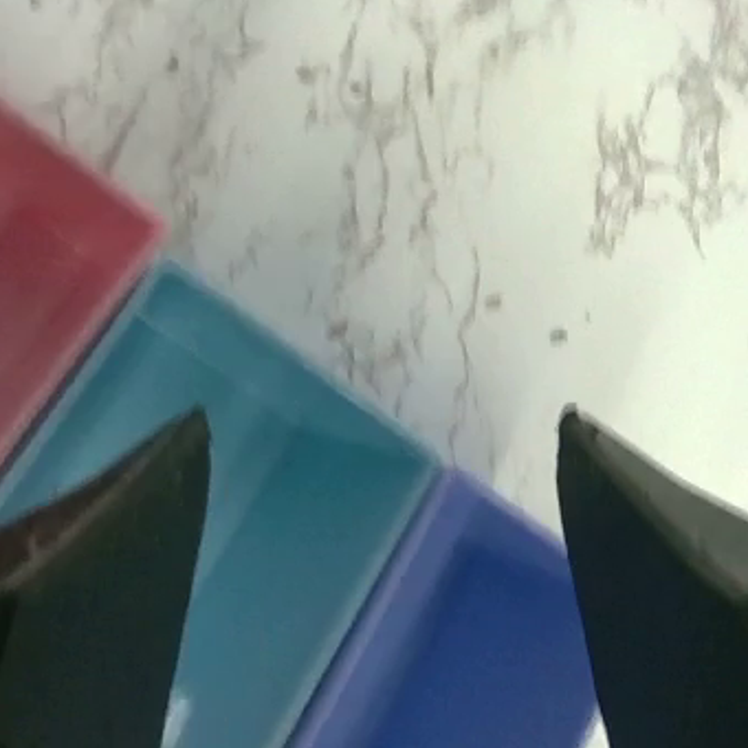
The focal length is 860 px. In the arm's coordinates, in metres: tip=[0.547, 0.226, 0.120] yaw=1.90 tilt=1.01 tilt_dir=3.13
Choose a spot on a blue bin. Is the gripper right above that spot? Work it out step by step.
Blue bin: at (452, 711)
Where the gripper would land: (218, 392)
Error right in the image ≈ 0.064 m
Error up in the image ≈ -0.093 m
Image right, in the arm's axes = (cos(yaw), sin(yaw)) = (cos(1.90), sin(1.90)) = (-0.323, 0.946)
Image up, in the arm's axes = (-sin(yaw), cos(yaw)) = (-0.946, -0.323)
Move = error right × image right + error up × image up = 0.064 × (-0.323, 0.946) + (-0.093) × (-0.946, -0.323) = (0.067, 0.091) m
Goal = tip + move = (0.547, 0.226) + (0.067, 0.091) = (0.614, 0.317) m
Length of the move = √(0.067² + 0.091²) = 0.113 m
Lined up (within 0.02 m)? 0.113 ≥ 0.02, so no
